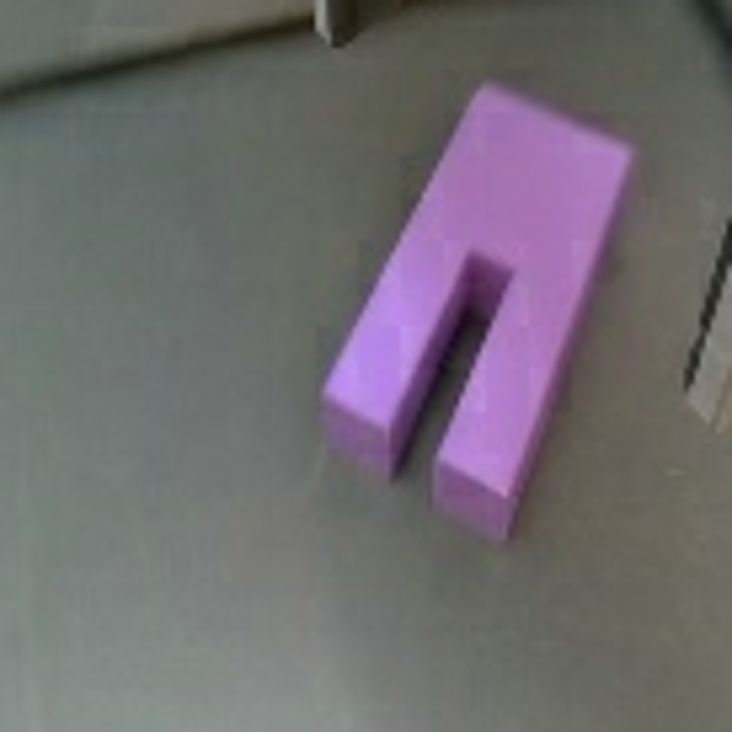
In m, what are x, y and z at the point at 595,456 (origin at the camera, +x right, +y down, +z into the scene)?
(0.063, 0.019, 0.225)

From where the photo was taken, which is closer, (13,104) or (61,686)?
(61,686)

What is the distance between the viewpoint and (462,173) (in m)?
0.247

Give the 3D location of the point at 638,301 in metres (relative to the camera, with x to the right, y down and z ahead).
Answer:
(0.083, -0.015, 0.248)

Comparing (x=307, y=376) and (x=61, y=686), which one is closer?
(x=61, y=686)

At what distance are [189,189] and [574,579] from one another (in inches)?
6.03

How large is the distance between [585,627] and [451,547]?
3.7 cm

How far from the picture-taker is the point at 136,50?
297 mm

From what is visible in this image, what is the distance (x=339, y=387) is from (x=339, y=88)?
0.364 feet

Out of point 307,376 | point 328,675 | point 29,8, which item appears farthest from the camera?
point 29,8

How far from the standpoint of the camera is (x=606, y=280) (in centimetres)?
25.2

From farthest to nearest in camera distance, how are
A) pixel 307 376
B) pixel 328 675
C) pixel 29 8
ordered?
pixel 29 8, pixel 307 376, pixel 328 675

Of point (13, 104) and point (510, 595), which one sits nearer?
point (510, 595)

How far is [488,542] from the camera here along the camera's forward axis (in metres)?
0.217

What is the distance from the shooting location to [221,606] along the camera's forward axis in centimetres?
21.4

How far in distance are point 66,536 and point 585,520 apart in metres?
0.134

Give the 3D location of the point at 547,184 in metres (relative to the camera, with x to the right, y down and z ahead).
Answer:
(0.054, -0.040, 0.243)

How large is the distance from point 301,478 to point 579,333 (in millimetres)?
87

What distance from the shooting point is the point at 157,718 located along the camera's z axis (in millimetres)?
203

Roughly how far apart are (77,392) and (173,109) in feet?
0.289

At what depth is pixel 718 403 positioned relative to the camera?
12.2 centimetres

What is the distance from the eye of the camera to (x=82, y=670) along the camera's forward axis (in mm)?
209

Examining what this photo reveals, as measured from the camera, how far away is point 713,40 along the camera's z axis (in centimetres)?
29.9
